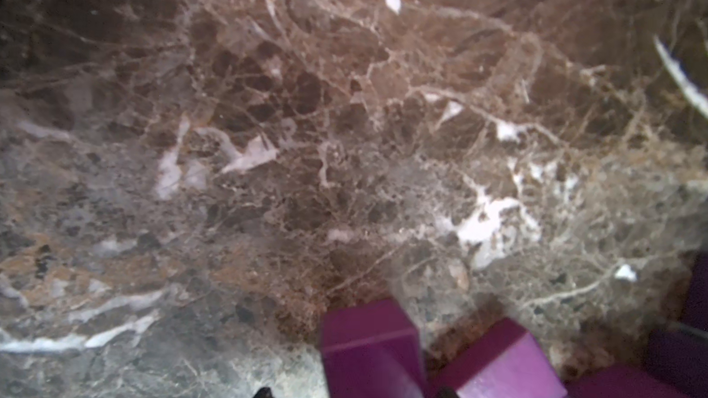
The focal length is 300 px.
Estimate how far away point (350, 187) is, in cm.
11.2
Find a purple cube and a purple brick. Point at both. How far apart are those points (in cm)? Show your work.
Purple cube: at (370, 339), depth ≈ 8.8 cm
Purple brick: at (501, 376), depth ≈ 10.6 cm
Offset in the image plane ≈ 5.1 cm
Depth offset = 10.6 - 8.8 = 1.8 cm
Total distance = √(offset in the image plane² + depth offset²) = √(5.1² + 1.8²) = 5.4 cm
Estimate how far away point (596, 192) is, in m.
0.12
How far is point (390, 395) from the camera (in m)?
0.09
